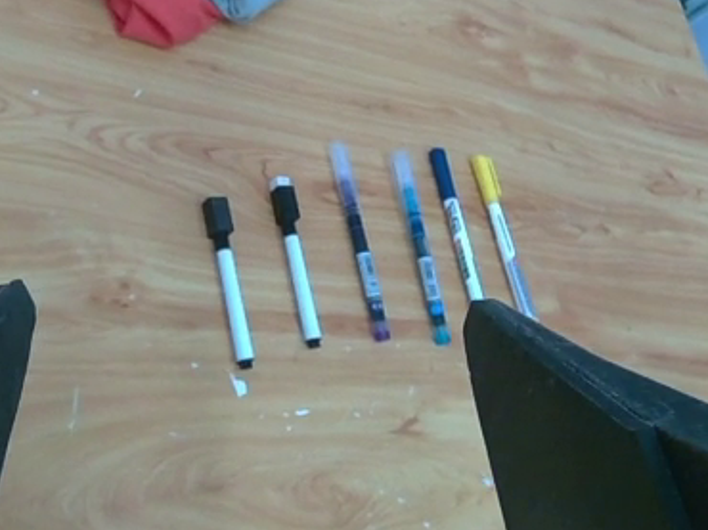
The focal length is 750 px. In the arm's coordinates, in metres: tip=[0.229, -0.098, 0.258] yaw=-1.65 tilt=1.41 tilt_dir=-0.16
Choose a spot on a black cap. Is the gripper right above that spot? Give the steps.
Black cap: pixel (219, 222)
Where the gripper would land: (10, 488)
Gap right in the image ≈ 0.092 m
Gap up in the image ≈ 0.157 m
Image right, in the arm's axes = (cos(yaw), sin(yaw)) = (cos(-1.65), sin(-1.65)) = (-0.079, -0.997)
Image up, in the arm's axes = (-sin(yaw), cos(yaw)) = (0.997, -0.079)
Move = gap right × image right + gap up × image up = 0.092 × (-0.079, -0.997) + 0.157 × (0.997, -0.079) = (0.149, -0.104) m
New position = tip + move = (0.229, -0.098) + (0.149, -0.104) = (0.378, -0.202) m
Length of the move = √(0.149² + (-0.104)²) = 0.182 m
Lined up (within 0.02 m)? 0.182 ≥ 0.02, so no
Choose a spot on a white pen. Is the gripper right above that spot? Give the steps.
White pen: pixel (286, 209)
Where the gripper would land: (10, 488)
Gap right in the image ≈ 0.137 m
Gap up in the image ≈ 0.178 m
Image right, in the arm's axes = (cos(yaw), sin(yaw)) = (cos(-1.65), sin(-1.65)) = (-0.079, -0.997)
Image up, in the arm's axes = (-sin(yaw), cos(yaw)) = (0.997, -0.079)
Move = gap right × image right + gap up × image up = 0.137 × (-0.079, -0.997) + 0.178 × (0.997, -0.079) = (0.167, -0.151) m
New position = tip + move = (0.229, -0.098) + (0.167, -0.151) = (0.396, -0.249) m
Length of the move = √(0.167² + (-0.151)²) = 0.225 m
Lined up (within 0.02 m)? 0.225 ≥ 0.02, so no
